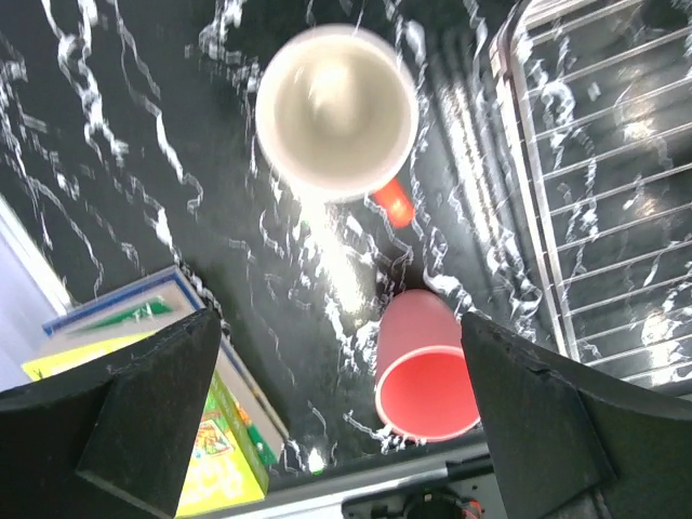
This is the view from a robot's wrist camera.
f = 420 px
the dish rack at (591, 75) lateral position vs fingertips: right: 17.4 centimeters
the pink mug at (424, 391) from gripper fingertips: 20.6 centimeters
